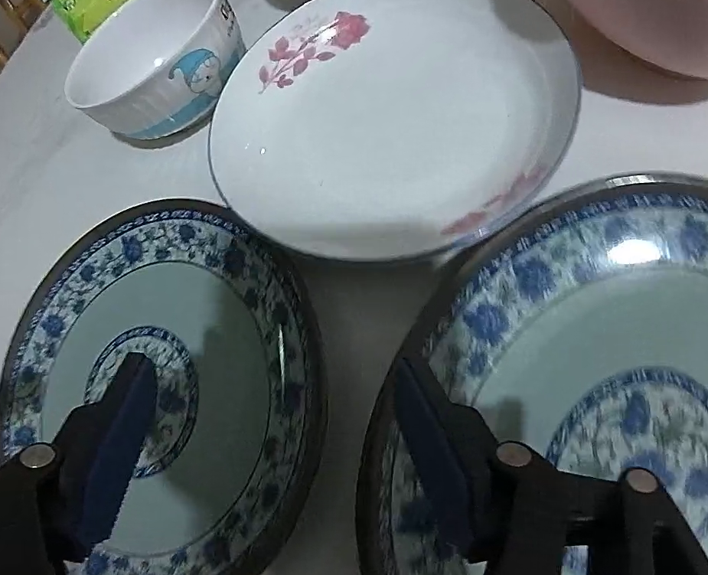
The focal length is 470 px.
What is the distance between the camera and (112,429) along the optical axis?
0.08 metres

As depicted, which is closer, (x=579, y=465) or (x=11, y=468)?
(x=11, y=468)

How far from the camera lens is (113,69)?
0.837ft

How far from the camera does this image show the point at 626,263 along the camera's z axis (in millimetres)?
149

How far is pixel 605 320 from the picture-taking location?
5.80 inches

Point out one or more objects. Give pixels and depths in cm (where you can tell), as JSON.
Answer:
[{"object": "white rose plate", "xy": [390, 119], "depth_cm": 21.7}, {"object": "cartoon bowl", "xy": [152, 57]}]

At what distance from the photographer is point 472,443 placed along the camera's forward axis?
8.6 centimetres

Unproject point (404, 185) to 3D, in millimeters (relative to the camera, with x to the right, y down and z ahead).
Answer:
(23, -44, 201)

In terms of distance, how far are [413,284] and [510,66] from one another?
0.11 meters

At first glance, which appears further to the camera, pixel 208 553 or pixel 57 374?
pixel 57 374

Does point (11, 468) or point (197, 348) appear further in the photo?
point (197, 348)

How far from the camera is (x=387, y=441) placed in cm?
14.5

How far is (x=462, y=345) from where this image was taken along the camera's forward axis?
0.15m

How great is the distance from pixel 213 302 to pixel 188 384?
3.8cm

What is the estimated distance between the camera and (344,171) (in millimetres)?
214

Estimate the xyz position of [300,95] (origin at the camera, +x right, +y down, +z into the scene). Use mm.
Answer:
(-26, -102, 235)

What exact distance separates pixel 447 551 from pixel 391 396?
57 millimetres

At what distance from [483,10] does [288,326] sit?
0.580 feet
